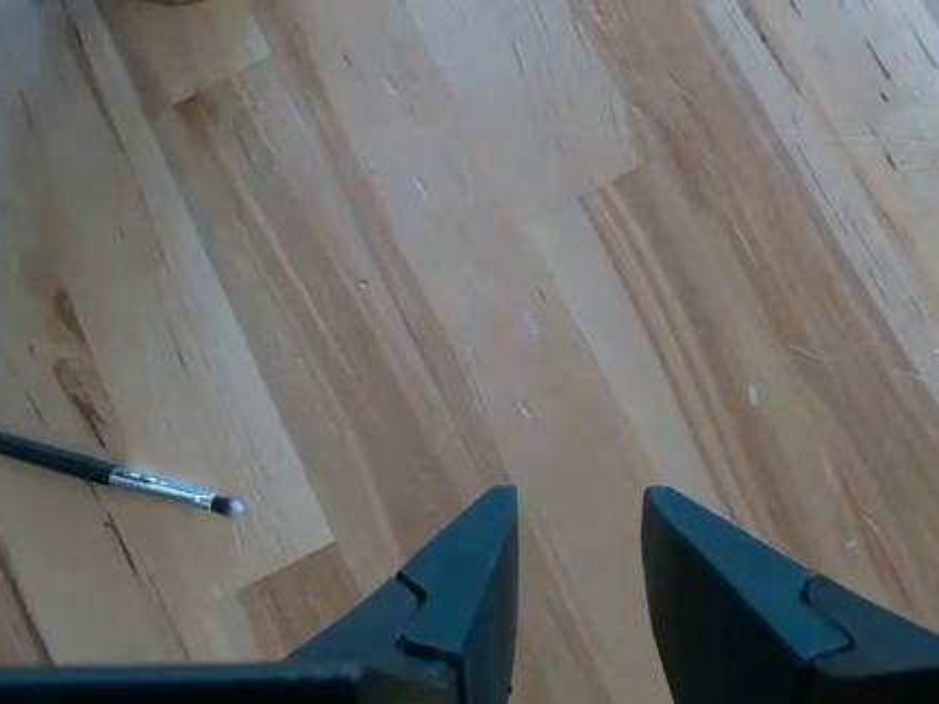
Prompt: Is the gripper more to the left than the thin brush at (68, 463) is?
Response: No.

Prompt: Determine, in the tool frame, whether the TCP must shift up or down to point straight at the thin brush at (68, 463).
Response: Down.

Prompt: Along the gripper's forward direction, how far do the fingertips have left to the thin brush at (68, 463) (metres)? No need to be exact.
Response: About 0.09 metres.

